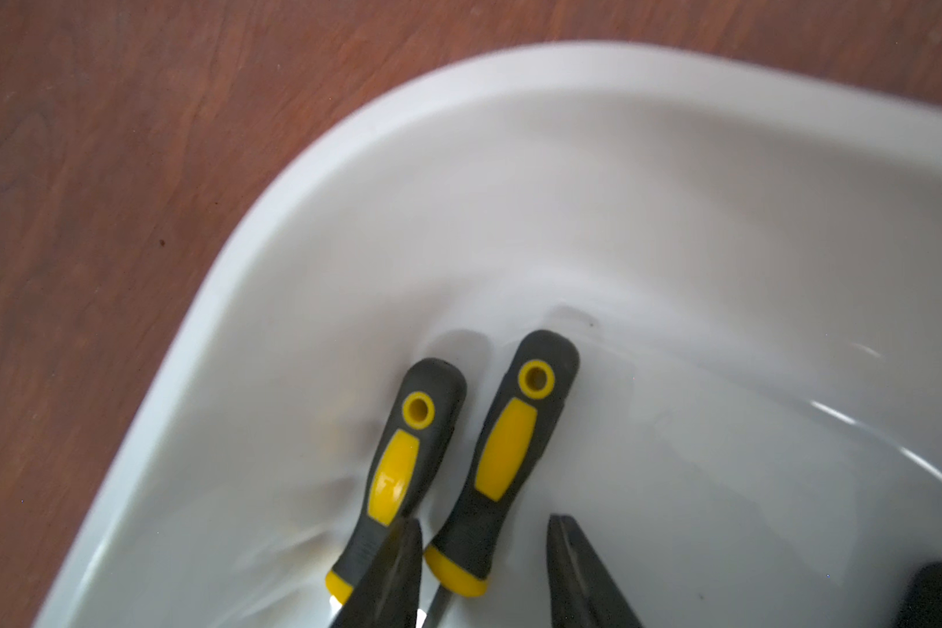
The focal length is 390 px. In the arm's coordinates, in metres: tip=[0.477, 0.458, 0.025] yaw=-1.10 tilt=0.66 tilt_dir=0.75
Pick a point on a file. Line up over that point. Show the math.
File: pixel (504, 455)
Where the gripper would land: (495, 546)
Offset right in the image ≈ 0.004 m
Offset up in the image ≈ 0.021 m
Image right, in the arm's axes = (cos(yaw), sin(yaw)) = (cos(-1.10), sin(-1.10)) = (0.454, -0.891)
Image up, in the arm's axes = (-sin(yaw), cos(yaw)) = (0.891, 0.454)
Move = offset right × image right + offset up × image up = 0.004 × (0.454, -0.891) + 0.021 × (0.891, 0.454) = (0.021, 0.006) m
Target = tip + move = (0.477, 0.458) + (0.021, 0.006) = (0.498, 0.464) m
Distance to move = √(0.021² + 0.006²) = 0.022 m
Already lined up (within 0.02 m)? 0.022 ≥ 0.02, so no
